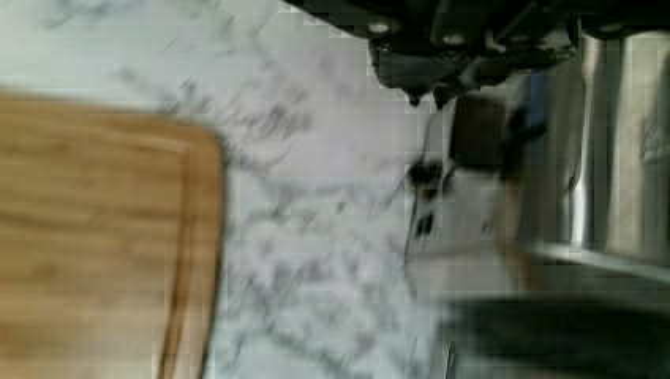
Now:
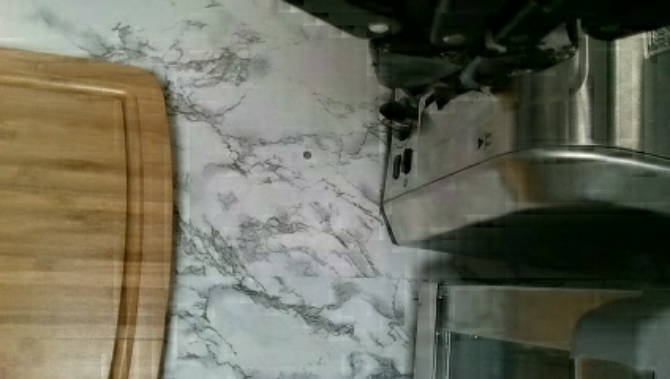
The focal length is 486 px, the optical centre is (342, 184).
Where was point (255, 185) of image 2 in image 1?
[290, 235]
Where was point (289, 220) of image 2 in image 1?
[319, 269]
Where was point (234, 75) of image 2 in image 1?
[283, 128]
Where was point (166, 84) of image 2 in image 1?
[223, 137]
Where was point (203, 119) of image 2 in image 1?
[251, 169]
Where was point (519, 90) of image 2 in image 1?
[524, 180]
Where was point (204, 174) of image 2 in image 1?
[246, 224]
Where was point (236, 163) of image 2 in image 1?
[276, 213]
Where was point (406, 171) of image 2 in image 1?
[427, 234]
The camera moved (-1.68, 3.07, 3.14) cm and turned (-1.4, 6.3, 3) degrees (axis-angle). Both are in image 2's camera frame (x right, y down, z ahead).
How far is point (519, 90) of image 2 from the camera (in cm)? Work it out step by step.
Same point in image 1: (524, 180)
Lens distortion: small
Corrected for the turn = (524, 180) rotated by (1.4, -6.3, -3) degrees = (465, 161)
Parallax in y = 161 − 90 = 71 px
Pixels from centre = 161 − 184 = -23 px
Depth = (focal length × move down − pixels from centre × move ahead) ÷ parallax = (486 × 3.07 − (-23) × 3.14) ÷ 71 = (1492.02 − (-72.22)) ÷ 71 = 1564.24 ÷ 71 = 22.0 cm
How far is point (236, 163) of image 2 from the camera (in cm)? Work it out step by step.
Same point in image 1: (276, 213)
Lens distortion: small
Corrected for the turn = (276, 213) rotated by (1.4, -6.3, -3) degrees = (222, 206)
Parallax in y = 206 − 163 = 43 px
Pixels from centre = 206 − 184 = 22 px
Depth = (focal length × move down − pixels from centre × move ahead) ÷ parallax = (486 × 3.07 − 22 × 3.14) ÷ 43 = (1492.02 − 69.08) ÷ 43 = 1422.94 ÷ 43 = 33.1 cm
